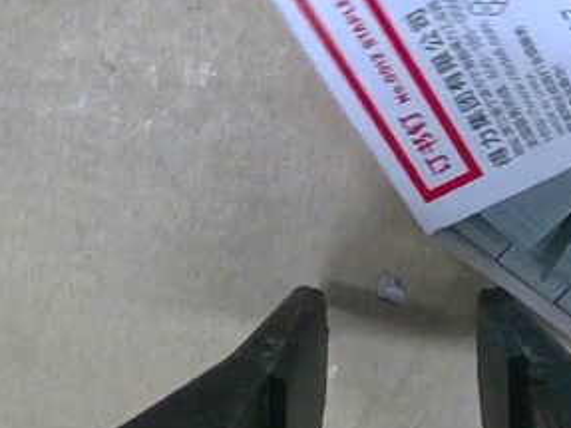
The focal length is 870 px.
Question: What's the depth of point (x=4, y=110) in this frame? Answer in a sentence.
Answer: The z-distance from the camera to point (x=4, y=110) is 155 mm.

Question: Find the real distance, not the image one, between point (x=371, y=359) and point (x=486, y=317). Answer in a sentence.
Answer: distance from point (x=371, y=359) to point (x=486, y=317) is roughly 32 mm

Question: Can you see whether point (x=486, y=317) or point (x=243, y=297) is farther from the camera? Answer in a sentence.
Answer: For point (x=486, y=317) versus point (x=243, y=297), the deeper object is point (x=243, y=297).

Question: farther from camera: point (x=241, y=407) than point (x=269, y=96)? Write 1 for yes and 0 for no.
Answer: 0

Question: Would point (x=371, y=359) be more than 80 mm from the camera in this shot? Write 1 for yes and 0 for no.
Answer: 1

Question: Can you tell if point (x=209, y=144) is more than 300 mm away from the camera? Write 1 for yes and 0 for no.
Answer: 0

